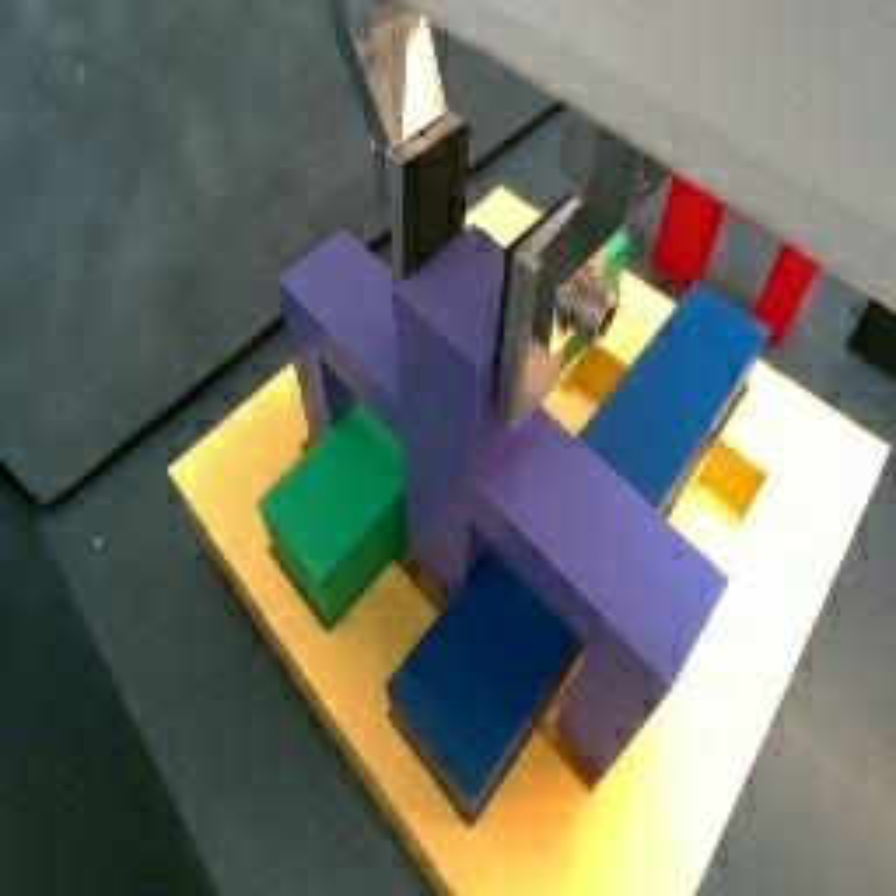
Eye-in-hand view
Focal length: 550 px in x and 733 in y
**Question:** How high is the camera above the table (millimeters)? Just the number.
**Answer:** 246

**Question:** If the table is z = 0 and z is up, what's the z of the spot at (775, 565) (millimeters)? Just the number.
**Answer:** 54

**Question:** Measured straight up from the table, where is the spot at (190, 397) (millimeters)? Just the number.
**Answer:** 0

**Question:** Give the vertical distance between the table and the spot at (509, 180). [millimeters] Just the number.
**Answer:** 0

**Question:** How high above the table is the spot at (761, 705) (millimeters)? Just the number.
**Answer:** 54

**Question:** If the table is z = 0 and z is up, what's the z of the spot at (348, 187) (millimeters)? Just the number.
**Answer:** 35

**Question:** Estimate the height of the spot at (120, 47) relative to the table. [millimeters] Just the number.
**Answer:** 114

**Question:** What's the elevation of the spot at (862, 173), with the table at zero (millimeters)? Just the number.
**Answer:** 217

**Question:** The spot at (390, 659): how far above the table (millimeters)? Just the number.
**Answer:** 53

